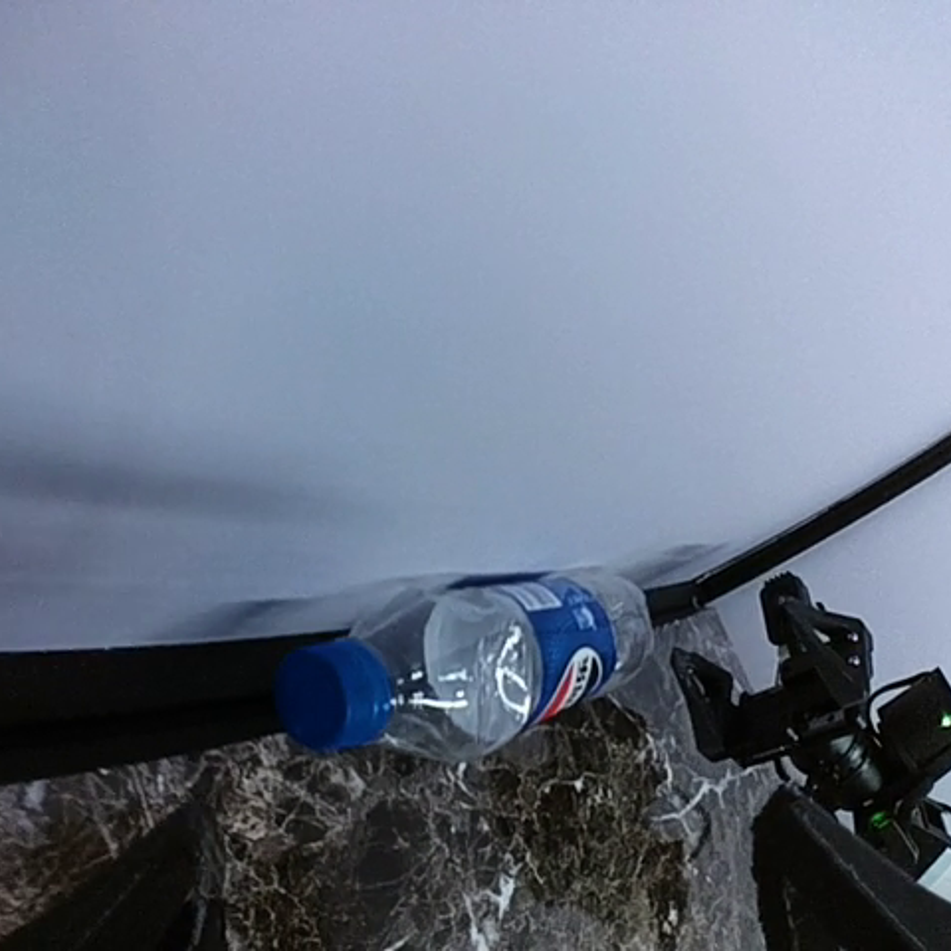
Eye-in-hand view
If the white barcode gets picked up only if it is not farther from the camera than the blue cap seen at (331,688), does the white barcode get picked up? no
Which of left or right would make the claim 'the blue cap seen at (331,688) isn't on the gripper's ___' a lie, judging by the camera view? left
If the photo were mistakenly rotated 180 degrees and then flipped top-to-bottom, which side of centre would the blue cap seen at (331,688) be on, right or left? right
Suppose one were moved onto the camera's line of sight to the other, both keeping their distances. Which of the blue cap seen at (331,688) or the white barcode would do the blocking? the blue cap
